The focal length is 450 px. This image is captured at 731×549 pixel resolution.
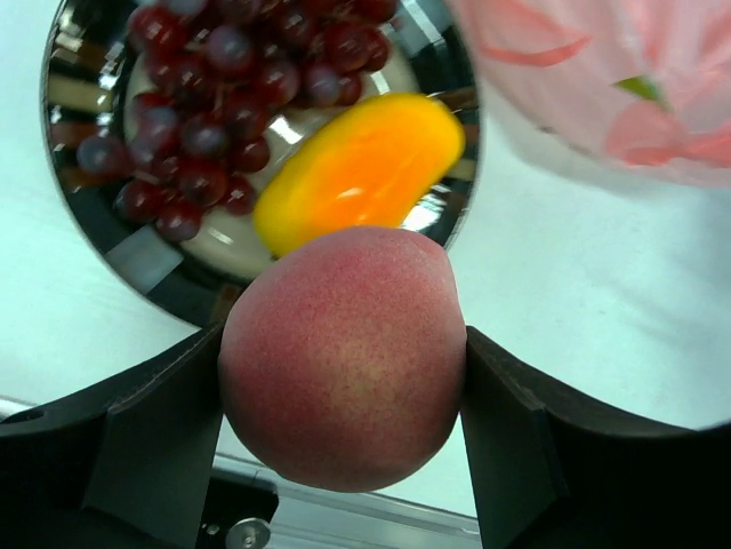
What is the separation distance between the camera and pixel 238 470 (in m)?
0.295

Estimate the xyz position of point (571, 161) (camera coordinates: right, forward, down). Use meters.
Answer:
(0.141, 0.296, -0.080)

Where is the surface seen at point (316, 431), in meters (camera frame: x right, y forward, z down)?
(-0.010, 0.104, 0.035)

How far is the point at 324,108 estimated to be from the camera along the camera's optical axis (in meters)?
0.206

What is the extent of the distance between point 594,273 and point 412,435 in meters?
0.269

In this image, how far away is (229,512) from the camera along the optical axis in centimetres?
29.9

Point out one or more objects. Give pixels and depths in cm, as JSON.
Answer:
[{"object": "orange-yellow mango", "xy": [354, 172], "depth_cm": 19.7}, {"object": "black-rimmed plate", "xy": [194, 300], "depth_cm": 23.1}]

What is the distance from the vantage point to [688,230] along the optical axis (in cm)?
33.7

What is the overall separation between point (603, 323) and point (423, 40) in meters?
0.240

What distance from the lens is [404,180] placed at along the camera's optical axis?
203mm

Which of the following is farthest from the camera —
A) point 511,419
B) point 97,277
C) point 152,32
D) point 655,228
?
point 655,228

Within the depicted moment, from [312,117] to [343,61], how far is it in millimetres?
39

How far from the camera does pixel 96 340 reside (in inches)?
9.73

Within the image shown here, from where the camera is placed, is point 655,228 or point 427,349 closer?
point 427,349

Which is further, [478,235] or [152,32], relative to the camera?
[478,235]

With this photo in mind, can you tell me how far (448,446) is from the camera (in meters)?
0.320

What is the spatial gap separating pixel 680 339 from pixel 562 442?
14.66 inches

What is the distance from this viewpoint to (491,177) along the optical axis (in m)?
0.282
